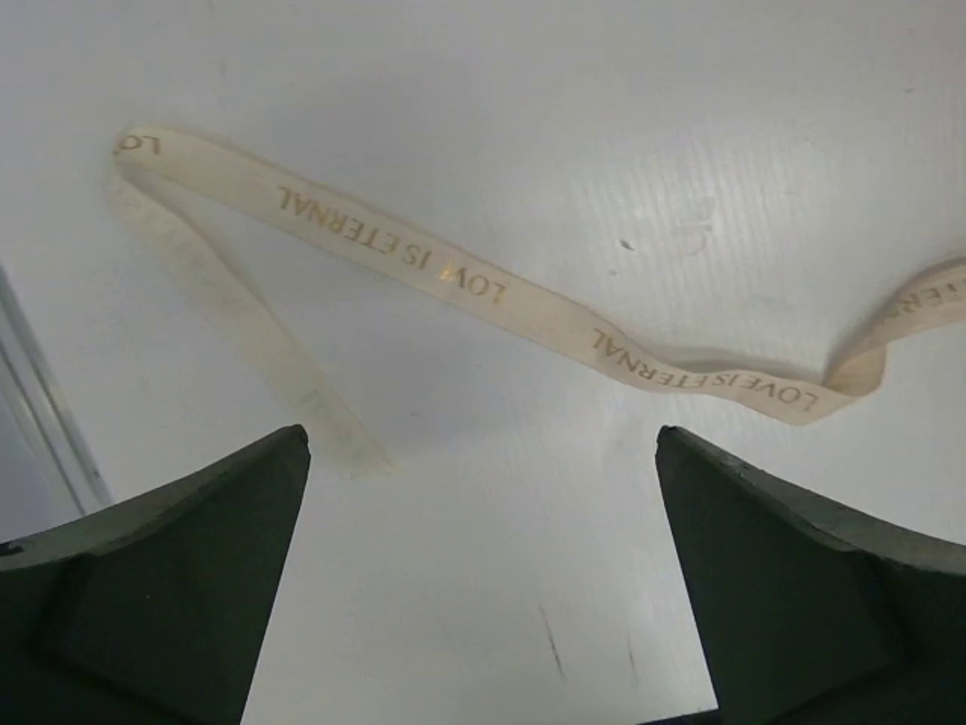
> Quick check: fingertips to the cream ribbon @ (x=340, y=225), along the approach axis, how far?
14.2 cm
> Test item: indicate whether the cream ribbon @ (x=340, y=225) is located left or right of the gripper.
left
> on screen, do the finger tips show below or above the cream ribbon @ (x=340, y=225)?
below
